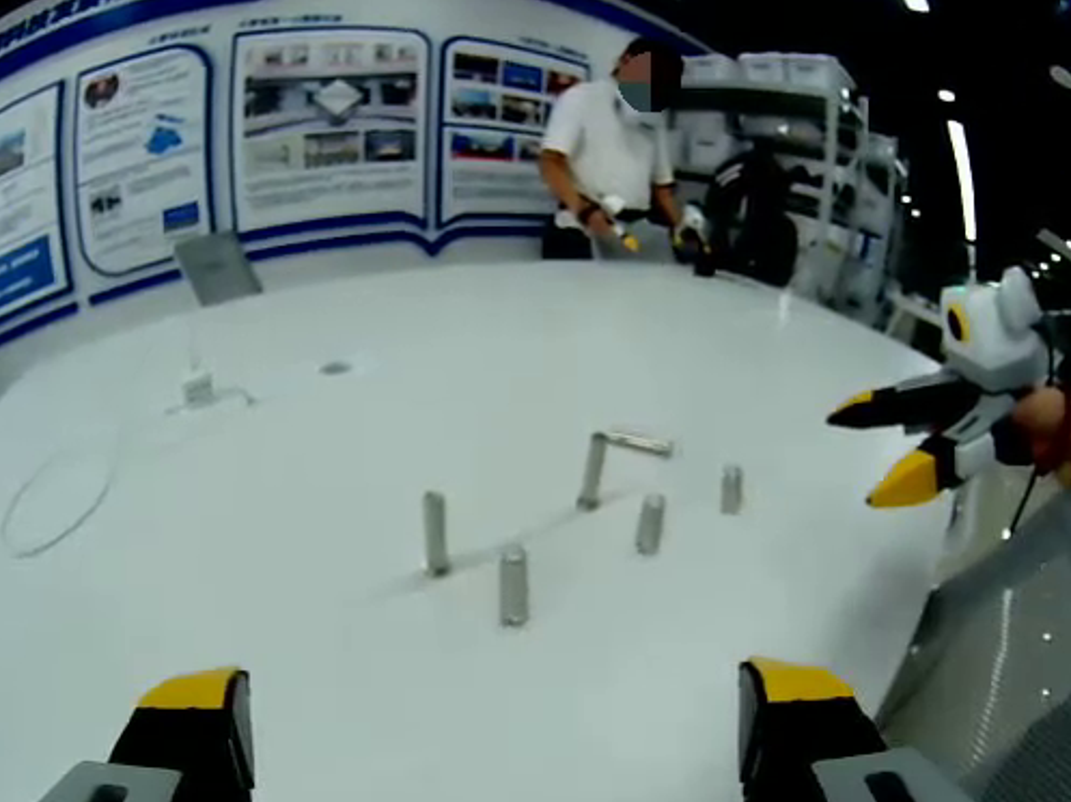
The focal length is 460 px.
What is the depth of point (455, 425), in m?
0.427
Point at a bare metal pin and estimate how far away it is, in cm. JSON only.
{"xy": [513, 602], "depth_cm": 24.5}
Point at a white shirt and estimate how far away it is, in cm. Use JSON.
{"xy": [615, 149], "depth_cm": 131.0}
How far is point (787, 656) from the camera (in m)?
0.210
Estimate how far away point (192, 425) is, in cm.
41.9
